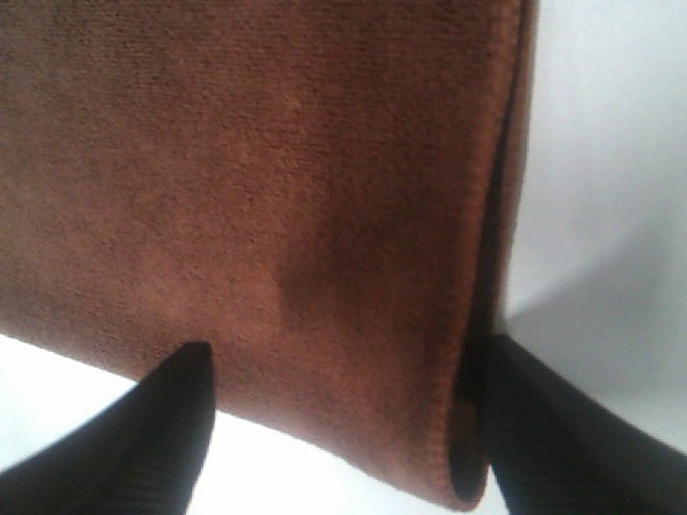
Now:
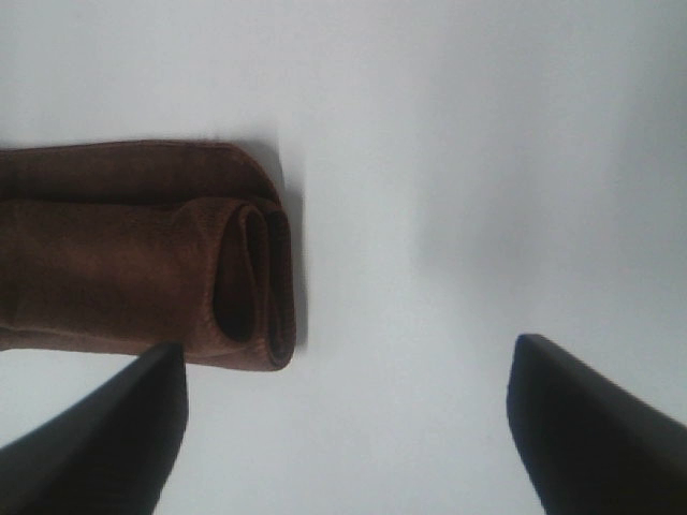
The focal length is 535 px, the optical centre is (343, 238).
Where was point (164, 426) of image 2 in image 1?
on the gripper
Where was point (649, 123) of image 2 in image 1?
out of view
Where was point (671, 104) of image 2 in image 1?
out of view
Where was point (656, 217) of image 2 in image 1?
out of view
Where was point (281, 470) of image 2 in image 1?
out of view
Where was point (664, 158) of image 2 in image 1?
out of view
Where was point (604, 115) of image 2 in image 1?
out of view
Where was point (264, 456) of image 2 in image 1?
out of view
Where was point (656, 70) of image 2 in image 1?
out of view
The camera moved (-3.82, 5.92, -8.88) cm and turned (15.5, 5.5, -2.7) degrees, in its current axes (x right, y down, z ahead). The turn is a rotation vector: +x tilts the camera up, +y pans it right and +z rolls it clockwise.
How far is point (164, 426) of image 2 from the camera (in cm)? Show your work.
Match in image 1: it moves with the camera, so can't triangulate
Depth by eye ≈ 10.6 cm
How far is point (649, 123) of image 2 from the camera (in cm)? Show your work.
Match in image 1: out of view, so can't triangulate
Depth by eye ≈ 18.4 cm
